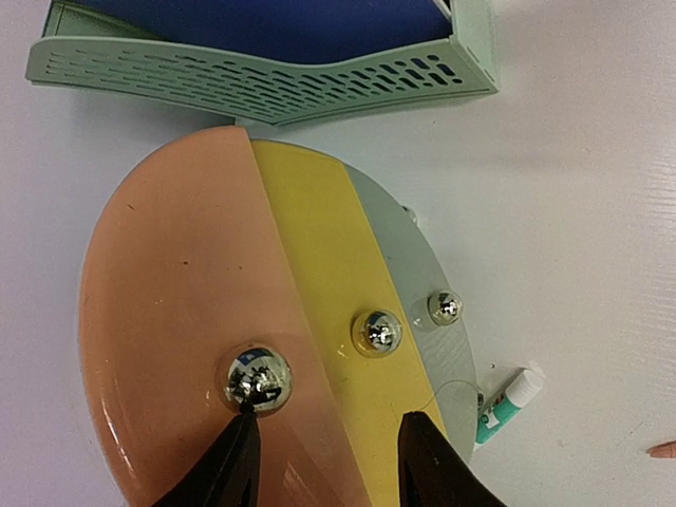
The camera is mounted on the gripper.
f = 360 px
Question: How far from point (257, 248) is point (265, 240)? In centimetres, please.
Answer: 0.6 cm

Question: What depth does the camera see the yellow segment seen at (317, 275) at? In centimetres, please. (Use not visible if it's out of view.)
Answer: 15.3 cm

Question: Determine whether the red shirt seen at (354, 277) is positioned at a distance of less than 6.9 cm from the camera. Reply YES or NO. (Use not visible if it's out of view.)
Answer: not visible

